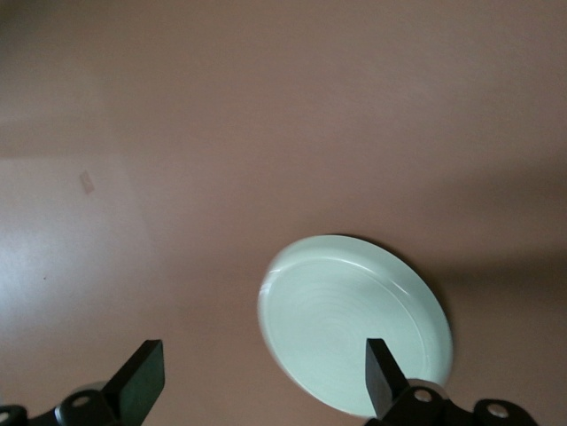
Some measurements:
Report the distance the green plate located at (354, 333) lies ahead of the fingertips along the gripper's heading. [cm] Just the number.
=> 13.1
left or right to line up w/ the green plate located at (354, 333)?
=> right
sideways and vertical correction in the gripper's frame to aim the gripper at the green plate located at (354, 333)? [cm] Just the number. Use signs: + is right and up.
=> 7.0, -5.1
